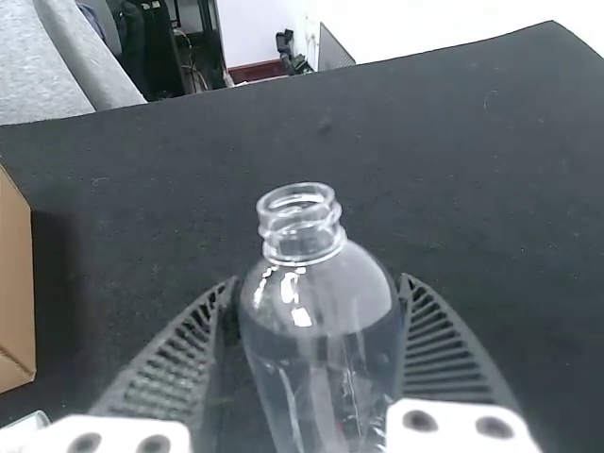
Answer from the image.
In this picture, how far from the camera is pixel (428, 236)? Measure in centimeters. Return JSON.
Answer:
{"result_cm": 29.0}
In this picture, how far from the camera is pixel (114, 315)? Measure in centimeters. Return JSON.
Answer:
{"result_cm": 26.6}
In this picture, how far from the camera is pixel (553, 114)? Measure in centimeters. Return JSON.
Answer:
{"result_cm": 36.5}
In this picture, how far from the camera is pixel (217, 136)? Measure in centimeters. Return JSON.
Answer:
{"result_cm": 37.6}
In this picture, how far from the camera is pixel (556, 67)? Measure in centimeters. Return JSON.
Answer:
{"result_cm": 41.0}
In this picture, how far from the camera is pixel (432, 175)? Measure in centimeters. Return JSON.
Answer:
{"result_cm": 32.8}
